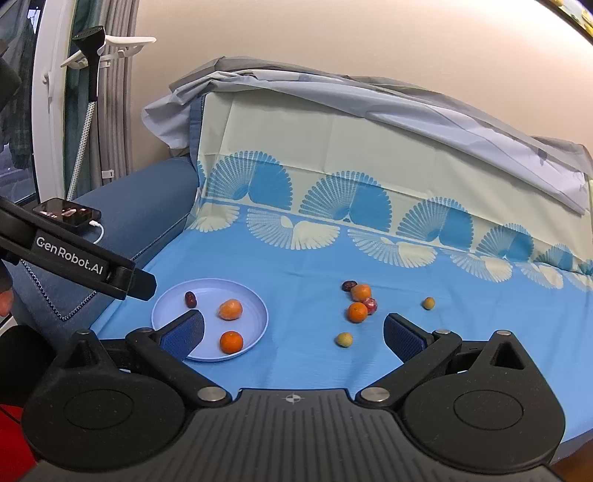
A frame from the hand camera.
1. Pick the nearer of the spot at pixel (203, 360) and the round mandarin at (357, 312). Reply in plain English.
In the depth comparison of the spot at pixel (203, 360) and the round mandarin at (357, 312), the closer one is the spot at pixel (203, 360).
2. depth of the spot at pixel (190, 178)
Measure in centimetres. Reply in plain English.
Relative to the camera, the spot at pixel (190, 178) sits at a depth of 76.0 centimetres.
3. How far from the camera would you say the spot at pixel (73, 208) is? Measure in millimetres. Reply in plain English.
The z-distance from the camera to the spot at pixel (73, 208) is 393 millimetres.
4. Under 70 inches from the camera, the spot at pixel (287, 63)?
Yep.
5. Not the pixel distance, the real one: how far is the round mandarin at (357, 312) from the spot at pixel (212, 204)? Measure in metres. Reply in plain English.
The vector from the round mandarin at (357, 312) to the spot at pixel (212, 204) has a length of 0.543 metres.
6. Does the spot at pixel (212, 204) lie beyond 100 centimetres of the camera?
Nope.
